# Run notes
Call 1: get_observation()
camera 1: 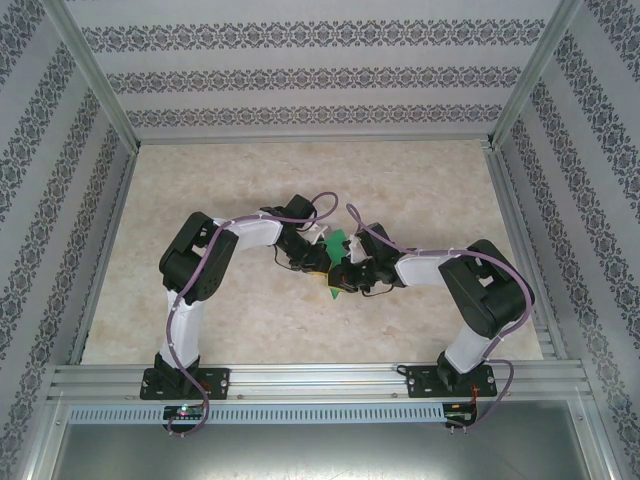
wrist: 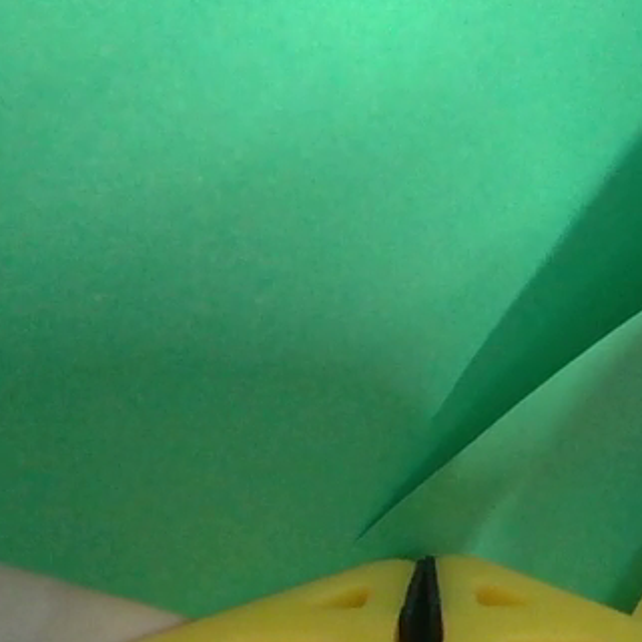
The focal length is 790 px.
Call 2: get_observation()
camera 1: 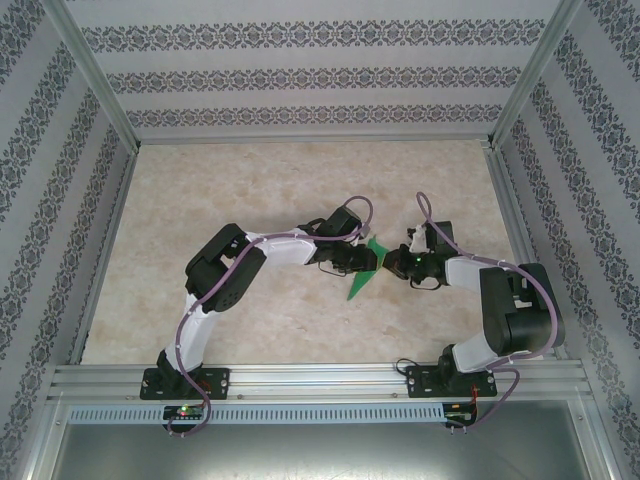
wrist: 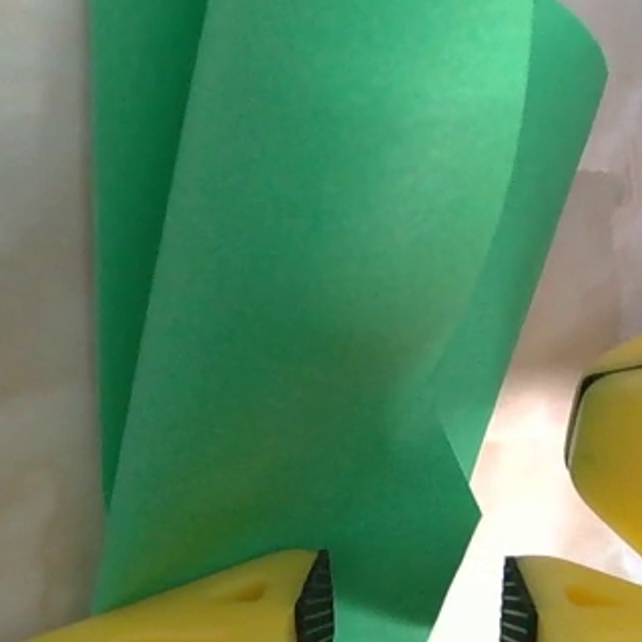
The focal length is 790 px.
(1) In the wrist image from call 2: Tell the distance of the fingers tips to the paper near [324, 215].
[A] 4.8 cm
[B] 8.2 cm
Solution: A
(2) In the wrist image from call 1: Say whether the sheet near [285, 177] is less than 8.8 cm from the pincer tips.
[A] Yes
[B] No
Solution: A
